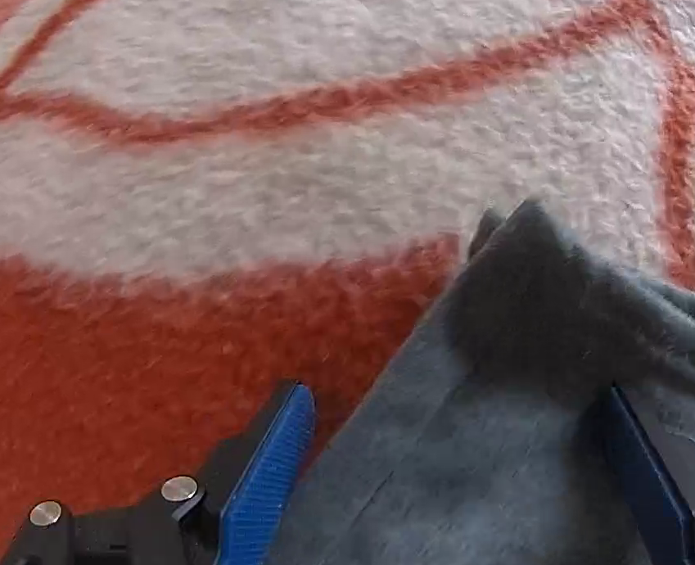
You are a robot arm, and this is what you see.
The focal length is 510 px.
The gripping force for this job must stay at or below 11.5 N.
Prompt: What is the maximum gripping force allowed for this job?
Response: The maximum gripping force allowed is 11.5 N.

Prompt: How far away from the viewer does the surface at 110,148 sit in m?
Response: 0.159 meters

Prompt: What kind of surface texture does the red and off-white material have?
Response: It has a soft, fuzzy, fleecy texture.

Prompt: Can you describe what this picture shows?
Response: A gripper with blue-faced fingers is positioned over a piece of grey fabric lying on a fuzzy red and off-white textile.

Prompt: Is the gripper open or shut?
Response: The gripper is open, with its two fingers spread apart.

